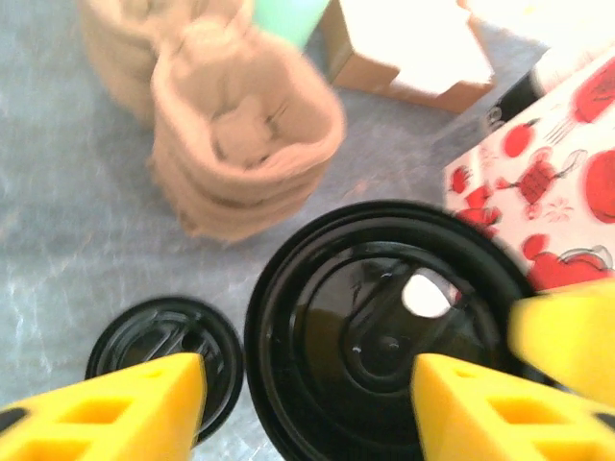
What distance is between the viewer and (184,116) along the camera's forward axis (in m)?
0.210

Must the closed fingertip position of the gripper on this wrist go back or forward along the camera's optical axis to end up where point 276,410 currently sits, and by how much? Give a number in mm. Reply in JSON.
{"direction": "forward", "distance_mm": 20}

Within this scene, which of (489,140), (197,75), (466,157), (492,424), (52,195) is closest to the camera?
(492,424)

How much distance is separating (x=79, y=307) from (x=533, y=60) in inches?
30.38

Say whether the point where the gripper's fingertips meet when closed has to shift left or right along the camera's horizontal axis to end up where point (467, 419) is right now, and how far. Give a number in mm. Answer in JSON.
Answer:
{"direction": "right", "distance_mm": 28}

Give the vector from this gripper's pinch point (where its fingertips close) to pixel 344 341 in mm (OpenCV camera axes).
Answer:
(12, 1, 29)

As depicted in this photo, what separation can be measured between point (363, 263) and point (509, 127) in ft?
1.096

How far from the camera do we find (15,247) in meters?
0.260

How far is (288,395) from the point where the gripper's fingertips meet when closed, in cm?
3.0

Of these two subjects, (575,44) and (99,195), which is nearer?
(99,195)

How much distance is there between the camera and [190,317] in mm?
241

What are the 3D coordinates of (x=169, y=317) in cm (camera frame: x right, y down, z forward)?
(-8.5, 5.5, 24.0)

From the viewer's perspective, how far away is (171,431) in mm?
75

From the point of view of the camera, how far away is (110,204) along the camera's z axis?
29.5cm

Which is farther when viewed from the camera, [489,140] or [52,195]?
[489,140]

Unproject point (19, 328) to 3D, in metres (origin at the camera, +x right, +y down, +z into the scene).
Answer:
(-0.186, 0.064, 0.246)

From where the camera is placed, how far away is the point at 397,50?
0.428m

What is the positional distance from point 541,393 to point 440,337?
47mm

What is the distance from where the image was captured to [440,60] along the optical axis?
17.95 inches

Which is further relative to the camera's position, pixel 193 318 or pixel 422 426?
pixel 193 318

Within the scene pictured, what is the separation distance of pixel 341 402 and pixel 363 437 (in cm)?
1.2

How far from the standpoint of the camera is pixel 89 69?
32.5 cm

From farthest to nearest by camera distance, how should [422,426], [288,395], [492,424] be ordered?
[288,395] > [422,426] > [492,424]

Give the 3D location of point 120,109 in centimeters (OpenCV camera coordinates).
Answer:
(-15.7, -10.5, 32.3)

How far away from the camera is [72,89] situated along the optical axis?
12.32 inches

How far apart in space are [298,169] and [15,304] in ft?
0.685

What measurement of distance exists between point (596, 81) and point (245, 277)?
1.056 feet
